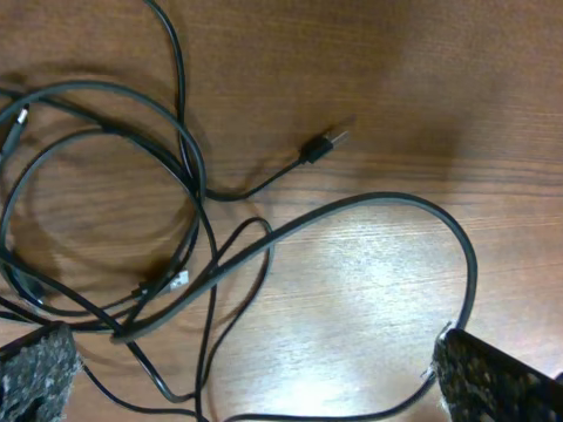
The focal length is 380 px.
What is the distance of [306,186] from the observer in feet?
0.813

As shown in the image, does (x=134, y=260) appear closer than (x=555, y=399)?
No

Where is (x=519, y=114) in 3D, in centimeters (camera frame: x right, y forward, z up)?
(18.1, 29.7, 7.4)

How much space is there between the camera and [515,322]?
396mm

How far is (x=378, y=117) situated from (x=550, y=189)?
20.0 centimetres

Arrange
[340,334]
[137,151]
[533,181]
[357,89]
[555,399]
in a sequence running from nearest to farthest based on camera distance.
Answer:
[555,399]
[137,151]
[357,89]
[340,334]
[533,181]

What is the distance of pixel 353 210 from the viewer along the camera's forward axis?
0.883ft

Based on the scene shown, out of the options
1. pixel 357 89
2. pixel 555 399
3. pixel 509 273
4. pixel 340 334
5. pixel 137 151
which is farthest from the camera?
pixel 509 273

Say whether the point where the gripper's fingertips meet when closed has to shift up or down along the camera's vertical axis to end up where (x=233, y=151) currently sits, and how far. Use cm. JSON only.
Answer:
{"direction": "up", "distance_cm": 6.8}

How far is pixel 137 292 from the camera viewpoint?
8.98 inches

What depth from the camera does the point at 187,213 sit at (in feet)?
0.734

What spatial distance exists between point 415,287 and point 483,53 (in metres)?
0.183

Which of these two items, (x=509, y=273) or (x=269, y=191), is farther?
(x=509, y=273)

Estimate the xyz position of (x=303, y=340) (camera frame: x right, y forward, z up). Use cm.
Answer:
(1.6, 29.5, -10.0)

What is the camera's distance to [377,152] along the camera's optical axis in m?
0.260

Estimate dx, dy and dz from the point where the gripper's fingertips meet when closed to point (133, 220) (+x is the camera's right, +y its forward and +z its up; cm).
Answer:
(-7.9, 11.8, 2.8)

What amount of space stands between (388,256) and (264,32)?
0.185 metres

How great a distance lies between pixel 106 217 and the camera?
20.7 cm

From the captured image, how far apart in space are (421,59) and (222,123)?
13.7 cm

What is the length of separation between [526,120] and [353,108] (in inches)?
6.15

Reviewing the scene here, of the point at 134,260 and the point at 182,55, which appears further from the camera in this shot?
the point at 134,260

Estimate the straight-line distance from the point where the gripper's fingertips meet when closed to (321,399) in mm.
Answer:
268

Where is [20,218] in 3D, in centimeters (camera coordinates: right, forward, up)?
(-13.6, 19.1, -0.4)

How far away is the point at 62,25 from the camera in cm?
17.0

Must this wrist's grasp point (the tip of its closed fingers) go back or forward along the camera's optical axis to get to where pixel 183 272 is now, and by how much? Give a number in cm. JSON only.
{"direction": "forward", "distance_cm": 13.9}

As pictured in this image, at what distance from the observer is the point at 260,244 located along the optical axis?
0.249 m

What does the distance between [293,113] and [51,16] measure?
0.429 ft
